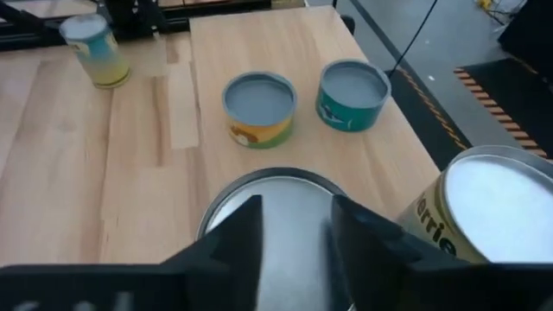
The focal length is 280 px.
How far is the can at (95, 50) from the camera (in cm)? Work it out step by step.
Actual size: about 6.5 cm
Endpoints: (79, 61), (114, 38)
Apparent size = sqrt((114 - 79)^2 + (61 - 38)^2) = 42 px
Distance from the camera = focal length * actual size / apparent size = 280 * 6.5 / 42 = 43.3 cm
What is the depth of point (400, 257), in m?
0.062
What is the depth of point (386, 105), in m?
0.285
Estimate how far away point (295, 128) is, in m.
0.265
